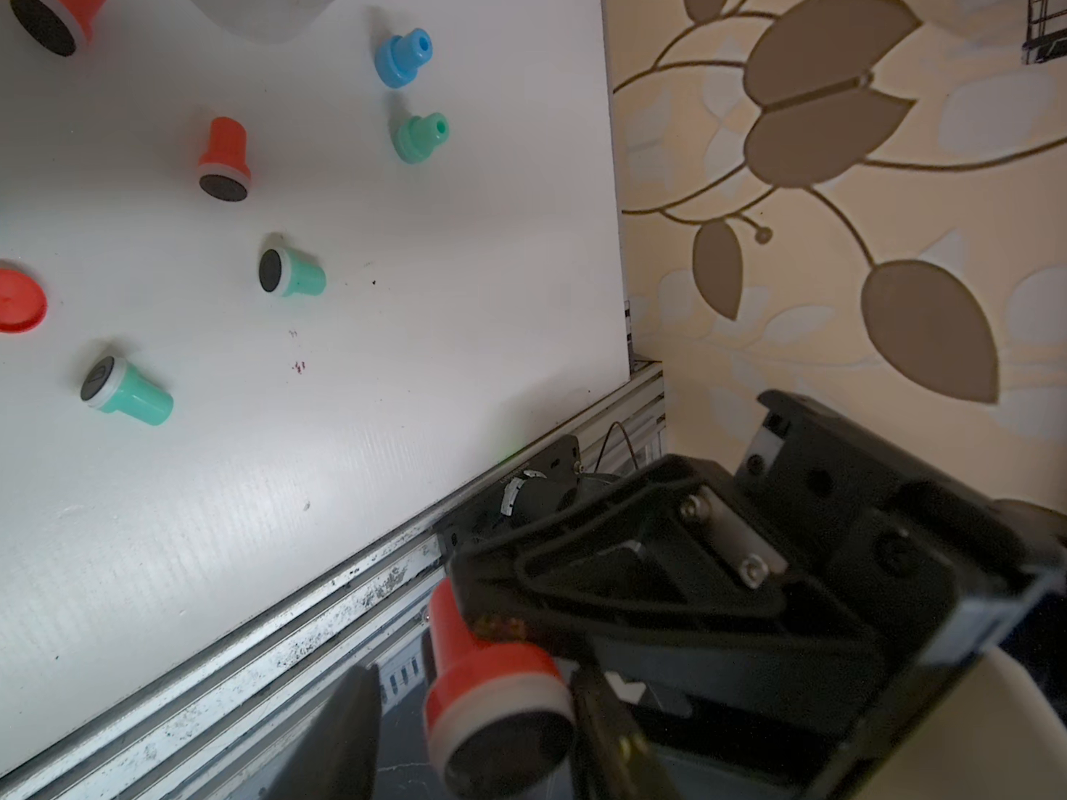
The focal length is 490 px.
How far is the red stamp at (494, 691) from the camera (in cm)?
8.7
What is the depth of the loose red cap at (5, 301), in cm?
20.7
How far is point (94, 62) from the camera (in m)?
0.231
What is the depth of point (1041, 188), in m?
0.387
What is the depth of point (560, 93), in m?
0.461
